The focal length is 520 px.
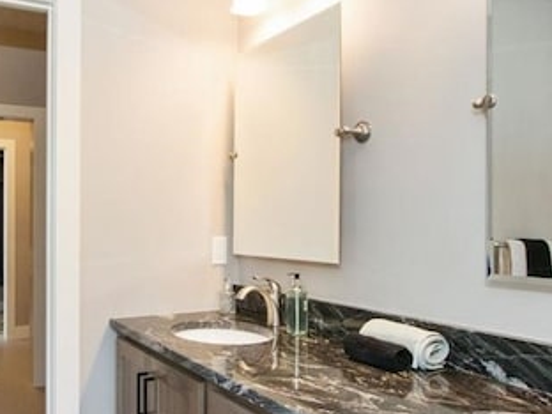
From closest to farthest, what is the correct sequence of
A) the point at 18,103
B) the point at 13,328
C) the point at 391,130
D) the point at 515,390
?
the point at 515,390, the point at 391,130, the point at 18,103, the point at 13,328

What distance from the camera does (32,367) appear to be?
409cm

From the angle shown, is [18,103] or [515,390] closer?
[515,390]

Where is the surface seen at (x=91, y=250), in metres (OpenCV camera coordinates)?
(-0.71, 0.17, 1.93)

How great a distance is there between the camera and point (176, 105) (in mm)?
2168

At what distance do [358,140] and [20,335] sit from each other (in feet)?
17.0

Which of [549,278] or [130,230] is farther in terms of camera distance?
[130,230]

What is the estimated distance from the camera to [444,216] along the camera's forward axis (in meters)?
1.53

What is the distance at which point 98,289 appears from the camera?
194 centimetres

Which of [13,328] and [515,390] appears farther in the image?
[13,328]

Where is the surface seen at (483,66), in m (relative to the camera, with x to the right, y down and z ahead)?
(0.51, -0.35, 1.46)

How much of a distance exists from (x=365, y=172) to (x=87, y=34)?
115cm

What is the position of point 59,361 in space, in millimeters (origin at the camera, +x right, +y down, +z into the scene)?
(-804, 576, 1819)

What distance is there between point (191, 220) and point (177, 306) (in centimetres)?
37

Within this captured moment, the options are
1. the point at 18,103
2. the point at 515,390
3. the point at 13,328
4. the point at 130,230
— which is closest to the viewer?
the point at 515,390

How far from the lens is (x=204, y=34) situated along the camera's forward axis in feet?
7.43

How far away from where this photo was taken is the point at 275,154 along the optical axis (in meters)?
2.07

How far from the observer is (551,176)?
4.36 feet

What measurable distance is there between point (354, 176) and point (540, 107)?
59cm

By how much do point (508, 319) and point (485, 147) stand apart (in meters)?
0.43

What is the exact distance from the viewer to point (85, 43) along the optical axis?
193cm

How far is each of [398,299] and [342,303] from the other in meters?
0.23

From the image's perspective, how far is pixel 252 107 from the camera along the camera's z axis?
7.22 feet
